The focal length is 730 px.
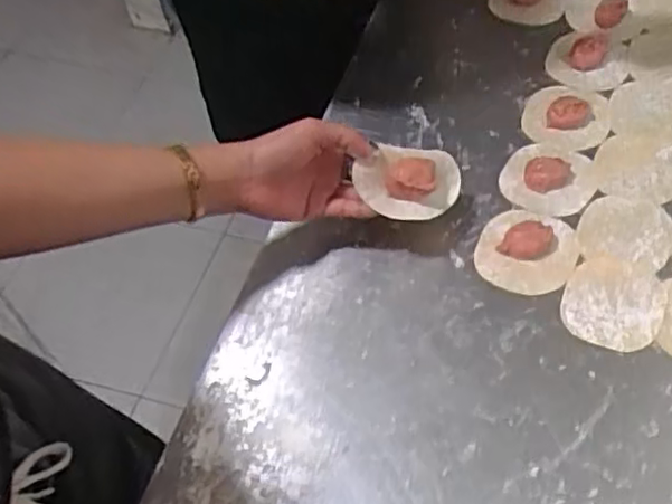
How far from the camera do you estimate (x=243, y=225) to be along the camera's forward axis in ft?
4.77

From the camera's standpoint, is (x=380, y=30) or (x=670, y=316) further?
(x=380, y=30)

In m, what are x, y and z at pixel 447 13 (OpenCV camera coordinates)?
(0.120, -0.254, 0.779)

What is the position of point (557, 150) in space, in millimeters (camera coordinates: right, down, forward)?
(197, -91, 636)

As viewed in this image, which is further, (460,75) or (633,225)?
(460,75)

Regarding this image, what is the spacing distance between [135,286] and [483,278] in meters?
1.11

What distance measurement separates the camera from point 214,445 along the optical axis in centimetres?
53.0

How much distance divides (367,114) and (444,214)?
15.4 cm

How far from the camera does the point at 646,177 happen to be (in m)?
0.61

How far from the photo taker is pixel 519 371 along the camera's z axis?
21.01 inches

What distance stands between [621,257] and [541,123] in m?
0.15

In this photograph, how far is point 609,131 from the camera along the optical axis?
0.64m

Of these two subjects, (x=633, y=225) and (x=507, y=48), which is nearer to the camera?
(x=633, y=225)

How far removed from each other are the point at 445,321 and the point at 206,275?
1.00m

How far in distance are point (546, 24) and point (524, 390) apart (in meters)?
0.41

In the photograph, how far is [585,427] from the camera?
0.50 meters

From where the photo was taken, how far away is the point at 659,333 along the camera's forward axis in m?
0.53

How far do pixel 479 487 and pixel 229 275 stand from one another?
40.97 inches

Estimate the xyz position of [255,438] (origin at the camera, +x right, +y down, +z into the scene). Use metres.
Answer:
(-0.056, 0.133, 0.528)

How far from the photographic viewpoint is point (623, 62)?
0.69 meters

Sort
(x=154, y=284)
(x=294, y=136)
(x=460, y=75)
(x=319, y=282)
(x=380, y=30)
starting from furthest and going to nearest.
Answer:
(x=154, y=284)
(x=380, y=30)
(x=460, y=75)
(x=319, y=282)
(x=294, y=136)

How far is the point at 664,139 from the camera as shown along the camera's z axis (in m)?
0.63

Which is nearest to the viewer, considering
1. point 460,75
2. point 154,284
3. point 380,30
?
point 460,75
